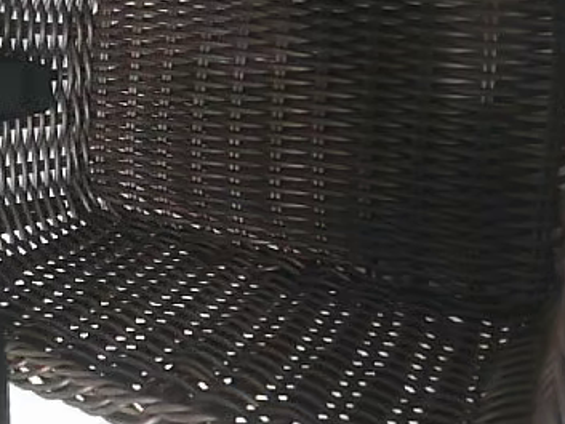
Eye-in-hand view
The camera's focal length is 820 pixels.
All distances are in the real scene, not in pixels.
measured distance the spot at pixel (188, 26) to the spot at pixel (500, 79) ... 0.145 meters
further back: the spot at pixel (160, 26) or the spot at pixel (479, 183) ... The spot at pixel (160, 26)
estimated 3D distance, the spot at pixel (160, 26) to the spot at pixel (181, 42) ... 0.014 meters
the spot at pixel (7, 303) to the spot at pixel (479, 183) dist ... 0.180 meters
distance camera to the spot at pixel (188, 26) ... 0.368 meters
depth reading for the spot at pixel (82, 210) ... 0.383 meters
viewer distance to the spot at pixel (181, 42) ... 0.370 meters
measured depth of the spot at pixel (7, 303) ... 0.307 meters
